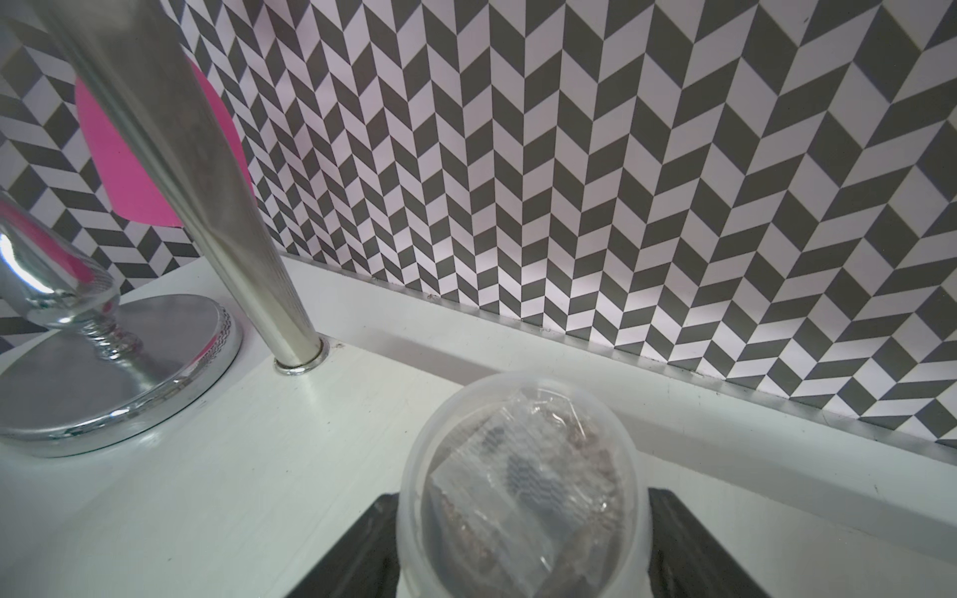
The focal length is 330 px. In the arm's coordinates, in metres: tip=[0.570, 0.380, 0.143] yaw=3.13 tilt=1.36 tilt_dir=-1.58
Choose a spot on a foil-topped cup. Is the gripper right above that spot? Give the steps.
Foil-topped cup: pixel (524, 466)
Spot straight below the gripper: (507, 503)
Gap right in the image: about 0.005 m
Gap up in the image: about 0.005 m
Image right, in the arm's axes = (cos(yaw), sin(yaw)) = (cos(3.13), sin(3.13)) = (-1.000, 0.012)
Image up, in the arm's axes = (-sin(yaw), cos(yaw)) = (-0.012, -1.000)
Move = gap right * image right + gap up * image up = 0.005 * (-1.000, 0.012) + 0.005 * (-0.012, -1.000) = (-0.005, -0.005) m
New position = tip + move = (0.570, 0.380) + (-0.005, -0.005) = (0.565, 0.375) m
Length of the move = sqrt((-0.005)^2 + (-0.005)^2) = 0.007 m
Lined up (within 0.02 m)? 0.007 < 0.02, so yes
